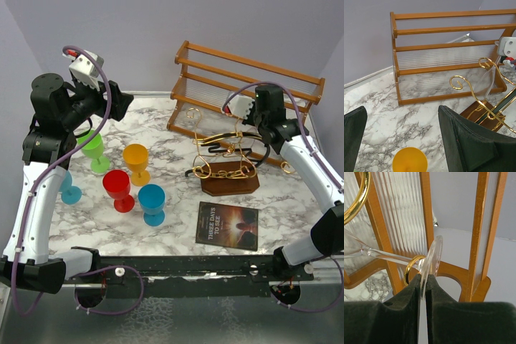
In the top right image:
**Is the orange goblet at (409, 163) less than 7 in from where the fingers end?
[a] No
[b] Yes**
a

